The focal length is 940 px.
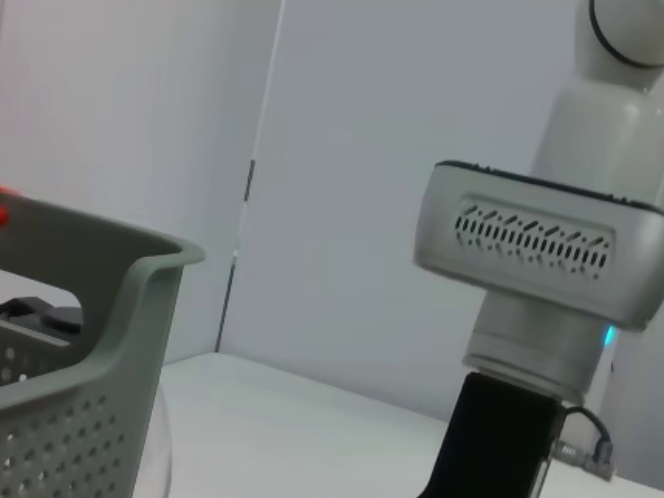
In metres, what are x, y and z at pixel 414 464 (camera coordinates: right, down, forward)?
(0.068, 0.180, 0.778)

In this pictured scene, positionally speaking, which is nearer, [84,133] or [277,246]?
[84,133]

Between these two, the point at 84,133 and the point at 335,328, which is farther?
the point at 335,328

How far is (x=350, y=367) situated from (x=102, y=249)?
56.3 cm

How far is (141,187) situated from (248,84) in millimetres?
189

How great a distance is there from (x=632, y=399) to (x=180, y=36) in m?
0.54

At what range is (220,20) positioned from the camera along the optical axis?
0.86m

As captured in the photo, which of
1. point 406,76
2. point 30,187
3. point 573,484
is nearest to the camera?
point 30,187

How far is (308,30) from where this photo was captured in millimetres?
957

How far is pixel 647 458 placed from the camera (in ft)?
2.98

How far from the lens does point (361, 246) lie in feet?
3.13

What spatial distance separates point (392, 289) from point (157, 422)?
436 mm

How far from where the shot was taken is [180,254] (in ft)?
1.22

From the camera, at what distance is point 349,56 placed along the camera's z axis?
0.95 m

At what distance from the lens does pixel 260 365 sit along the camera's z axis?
987 mm

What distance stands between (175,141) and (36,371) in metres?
0.42

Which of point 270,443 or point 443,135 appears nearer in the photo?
point 270,443

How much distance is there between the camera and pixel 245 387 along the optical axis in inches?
35.20

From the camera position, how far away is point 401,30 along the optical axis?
0.93 meters

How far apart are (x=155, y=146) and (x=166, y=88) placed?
0.161 feet

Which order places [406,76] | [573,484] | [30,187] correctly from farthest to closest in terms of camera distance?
[406,76] > [573,484] > [30,187]

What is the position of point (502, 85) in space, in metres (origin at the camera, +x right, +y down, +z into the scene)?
(0.162, -0.155, 0.909)

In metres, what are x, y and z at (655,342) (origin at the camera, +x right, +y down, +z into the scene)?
(0.307, 0.089, 0.901)
